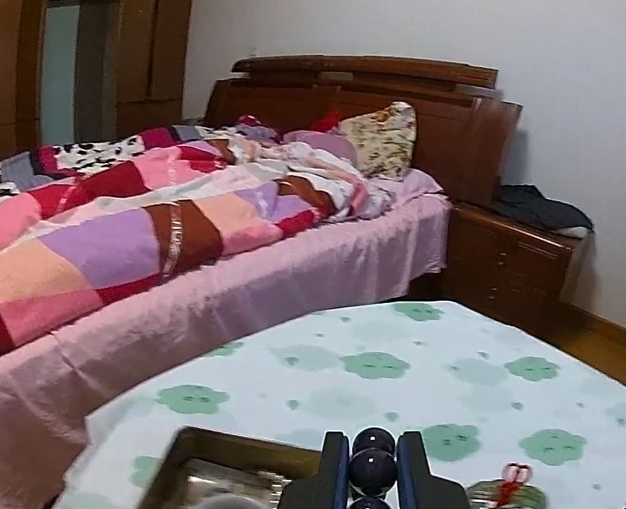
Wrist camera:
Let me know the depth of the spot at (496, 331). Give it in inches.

20.1 inches

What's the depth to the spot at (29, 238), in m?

0.806 metres

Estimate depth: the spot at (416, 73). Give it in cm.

192.6 centimetres

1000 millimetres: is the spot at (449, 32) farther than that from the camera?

yes

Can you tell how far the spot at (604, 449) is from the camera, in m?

0.317 metres

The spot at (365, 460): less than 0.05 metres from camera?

no

